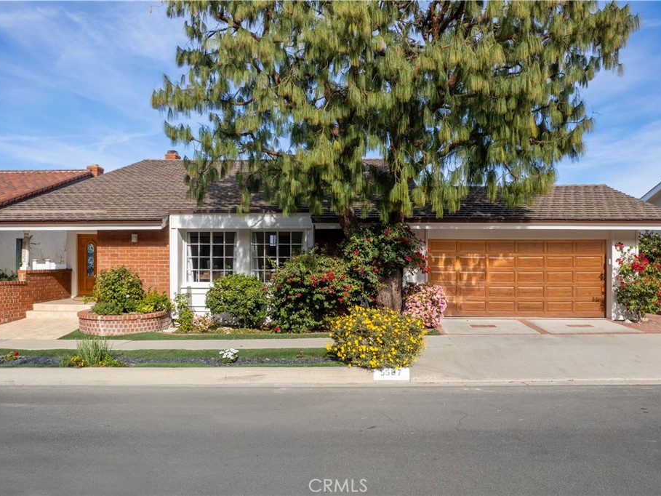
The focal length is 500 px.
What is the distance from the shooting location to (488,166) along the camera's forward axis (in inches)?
382

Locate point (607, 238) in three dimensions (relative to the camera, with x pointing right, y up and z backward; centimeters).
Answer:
(729, 24, -1332)

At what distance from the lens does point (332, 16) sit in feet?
28.6

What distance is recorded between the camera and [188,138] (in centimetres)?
984

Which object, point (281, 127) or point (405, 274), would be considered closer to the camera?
point (281, 127)

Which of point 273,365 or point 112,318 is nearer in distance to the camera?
point 273,365

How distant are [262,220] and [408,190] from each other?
15.5 ft

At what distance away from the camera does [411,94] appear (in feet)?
29.0

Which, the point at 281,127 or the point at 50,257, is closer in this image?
the point at 281,127

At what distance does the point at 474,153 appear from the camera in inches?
378

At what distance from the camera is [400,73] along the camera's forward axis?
8792 millimetres

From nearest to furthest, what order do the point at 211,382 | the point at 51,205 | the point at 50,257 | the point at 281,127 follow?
the point at 211,382, the point at 281,127, the point at 51,205, the point at 50,257

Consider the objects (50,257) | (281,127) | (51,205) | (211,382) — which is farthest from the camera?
(50,257)

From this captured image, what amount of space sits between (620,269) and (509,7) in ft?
24.8

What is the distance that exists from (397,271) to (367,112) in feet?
12.3

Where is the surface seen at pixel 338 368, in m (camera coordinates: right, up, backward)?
(0.13, -2.01, -8.39)

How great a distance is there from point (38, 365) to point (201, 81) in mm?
5973

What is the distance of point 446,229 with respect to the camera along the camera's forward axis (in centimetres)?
1320

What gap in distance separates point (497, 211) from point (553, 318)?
3199 mm

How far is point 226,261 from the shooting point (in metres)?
13.6

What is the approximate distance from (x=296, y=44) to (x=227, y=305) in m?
6.13

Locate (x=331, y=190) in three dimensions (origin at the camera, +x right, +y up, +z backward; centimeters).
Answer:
(1, 108, -955)

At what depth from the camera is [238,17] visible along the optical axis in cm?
916
